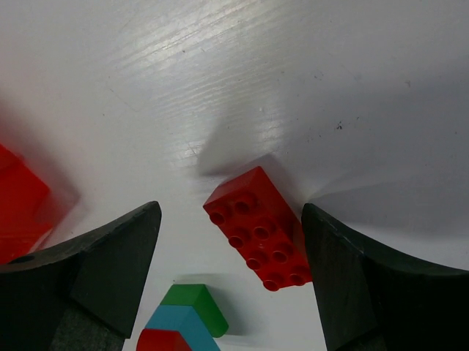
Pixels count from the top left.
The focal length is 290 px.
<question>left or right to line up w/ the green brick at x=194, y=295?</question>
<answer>Left, judging by the image.</answer>
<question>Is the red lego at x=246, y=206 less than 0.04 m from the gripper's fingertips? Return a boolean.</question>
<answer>True</answer>
